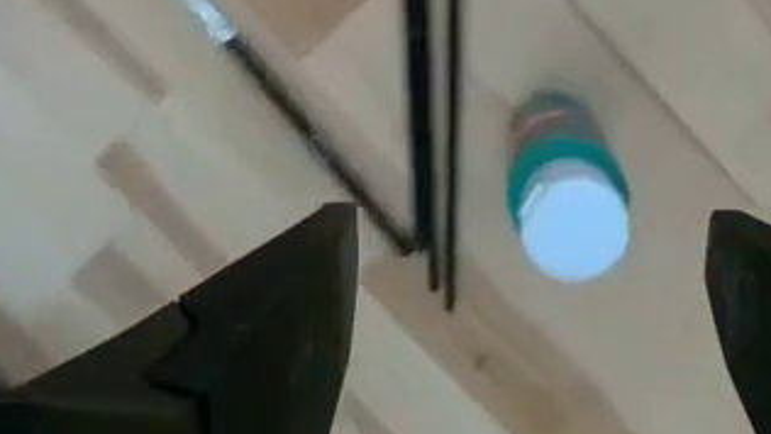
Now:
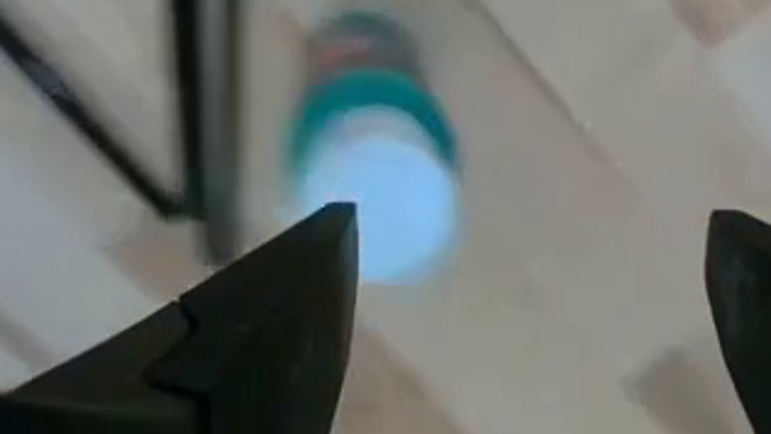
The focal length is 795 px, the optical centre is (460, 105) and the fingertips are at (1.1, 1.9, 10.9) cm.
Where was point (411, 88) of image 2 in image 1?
[592, 145]
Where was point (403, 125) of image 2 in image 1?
[589, 172]
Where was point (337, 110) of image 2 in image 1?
[539, 163]
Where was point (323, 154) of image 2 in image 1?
[535, 190]
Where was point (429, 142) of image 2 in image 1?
[609, 183]
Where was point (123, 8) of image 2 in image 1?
[377, 93]
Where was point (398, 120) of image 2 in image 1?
[584, 168]
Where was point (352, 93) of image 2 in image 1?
[549, 150]
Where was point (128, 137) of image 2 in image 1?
[378, 191]
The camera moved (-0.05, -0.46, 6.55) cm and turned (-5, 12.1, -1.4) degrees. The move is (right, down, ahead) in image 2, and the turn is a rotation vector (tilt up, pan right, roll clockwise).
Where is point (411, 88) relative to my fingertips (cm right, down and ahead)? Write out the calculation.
Match in image 1: (592, 145)
Lens distortion: small
With the camera's turn undone = (592, 145) rotated by (5, -12.1, 1.4) degrees = (423, 76)
Shift in x = 423 − 411 = 12 px
Pixels from centre = 423 − 460 = -37 px
Depth = (focal length × move right − pixels from centre × move ahead) / shift = (795 × (-0.05) − (-37) × 6.55) / 12 = (-39.75 − (-242.35)) / 12 = 202.6 / 12 = 16.9 cm
Right of the camera = (x − centre x) × depth / focal length = (411 − 460) × 16.9 / 795 = -1.0 cm
Down from the camera = (y − centre y) × depth / focal length = (88 − 105) × 16.9 / 795 = -0.4 cm
From the fingertips = (right, down, depth) − fingertips = (-1.0, -0.4, 16.9) − (1.1, 1.9, 10.9) = (-2.1, -2.3, 6.0) cm
Between the fingers? no
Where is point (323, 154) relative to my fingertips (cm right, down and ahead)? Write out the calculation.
Match in image 1: (535, 190)
Lens distortion: small
With the camera's turn undone = (535, 190) rotated by (5, -12.1, 1.4) degrees = (365, 120)
Shift in x = 365 − 323 = 42 px
Pixels from centre = 365 − 460 = -95 px
Depth = (focal length × move right − pixels from centre × move ahead) / shift = (795 × (-0.05) − (-95) × 6.55) / 42 = (-39.75 − (-622.25)) / 42 = 582.5 / 42 = 13.9 cm
Right of the camera = (x − centre x) × depth / focal length = (323 − 460) × 13.9 / 795 = -2.4 cm
Down from the camera = (y − centre y) × depth / focal length = (154 − 105) × 13.9 / 795 = 0.9 cm
From the fingertips = (right, down, depth) − fingertips = (-2.4, 0.9, 13.9) − (1.1, 1.9, 10.9) = (-3.5, -1.0, 3.0) cm
Between the fingers? no
